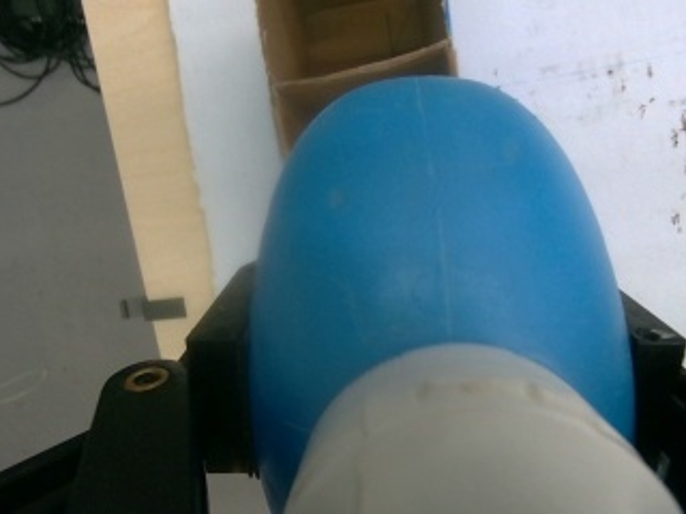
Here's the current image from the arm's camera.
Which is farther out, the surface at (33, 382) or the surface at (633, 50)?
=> the surface at (33, 382)
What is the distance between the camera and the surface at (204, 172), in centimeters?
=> 44.5 centimetres
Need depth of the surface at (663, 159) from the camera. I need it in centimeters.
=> 37.7 centimetres
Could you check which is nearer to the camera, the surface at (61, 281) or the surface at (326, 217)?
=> the surface at (326, 217)
